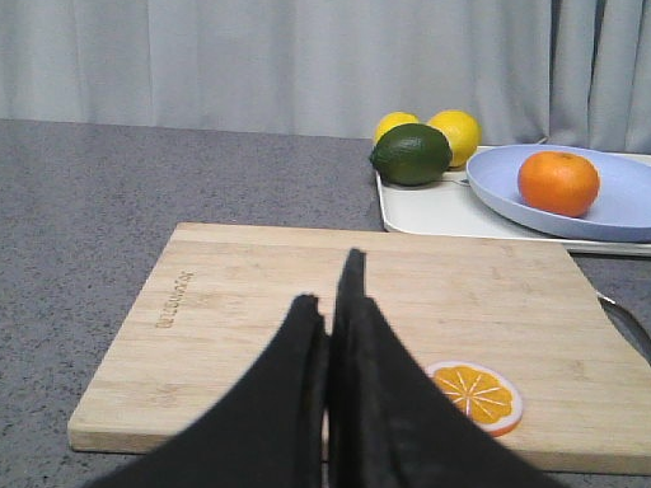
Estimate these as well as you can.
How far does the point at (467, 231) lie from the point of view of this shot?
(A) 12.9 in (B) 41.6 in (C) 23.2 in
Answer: C
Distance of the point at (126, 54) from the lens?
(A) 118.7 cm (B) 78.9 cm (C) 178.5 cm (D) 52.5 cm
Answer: B
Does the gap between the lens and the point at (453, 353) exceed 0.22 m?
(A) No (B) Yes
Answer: B
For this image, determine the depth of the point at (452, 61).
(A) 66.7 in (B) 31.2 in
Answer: B
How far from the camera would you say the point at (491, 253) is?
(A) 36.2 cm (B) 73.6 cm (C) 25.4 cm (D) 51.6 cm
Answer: D
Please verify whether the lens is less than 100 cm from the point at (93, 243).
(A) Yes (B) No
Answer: A
